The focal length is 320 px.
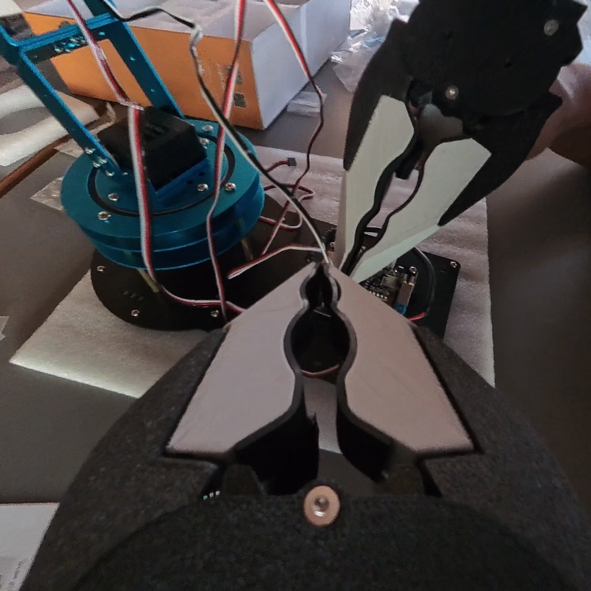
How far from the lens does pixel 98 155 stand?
0.629 ft

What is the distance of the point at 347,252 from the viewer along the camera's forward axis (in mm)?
182

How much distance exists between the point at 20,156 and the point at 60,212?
0.386ft

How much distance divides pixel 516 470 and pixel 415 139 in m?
0.153

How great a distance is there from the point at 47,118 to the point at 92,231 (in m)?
0.313

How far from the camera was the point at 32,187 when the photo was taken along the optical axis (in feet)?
1.158

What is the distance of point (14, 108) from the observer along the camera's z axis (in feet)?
1.447

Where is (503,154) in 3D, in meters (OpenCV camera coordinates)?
(0.100, -0.067, 0.144)

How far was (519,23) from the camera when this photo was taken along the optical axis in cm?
13.0

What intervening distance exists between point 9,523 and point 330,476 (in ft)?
0.558

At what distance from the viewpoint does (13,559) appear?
0.580 ft

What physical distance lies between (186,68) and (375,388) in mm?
414

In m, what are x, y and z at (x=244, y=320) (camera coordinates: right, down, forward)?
(-0.014, 0.008, 0.101)

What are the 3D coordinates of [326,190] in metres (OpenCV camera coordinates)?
(0.034, -0.104, 0.316)

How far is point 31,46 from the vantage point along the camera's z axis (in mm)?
165

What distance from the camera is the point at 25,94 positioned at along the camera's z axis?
44.2cm

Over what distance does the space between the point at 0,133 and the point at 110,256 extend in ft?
1.135

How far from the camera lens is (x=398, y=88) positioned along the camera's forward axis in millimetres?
156
